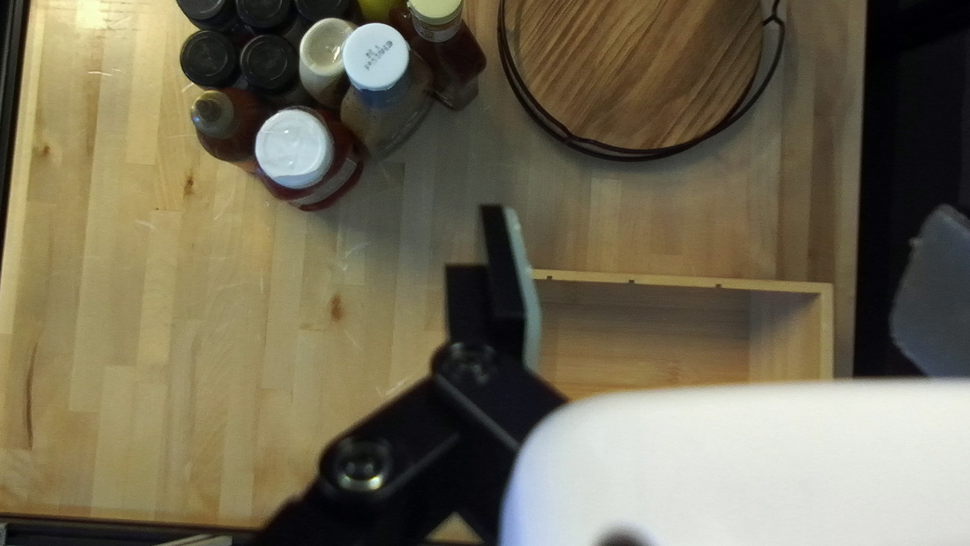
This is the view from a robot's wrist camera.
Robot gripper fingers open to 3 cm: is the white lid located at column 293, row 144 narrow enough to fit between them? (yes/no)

No

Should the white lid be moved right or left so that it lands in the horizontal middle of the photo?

Right

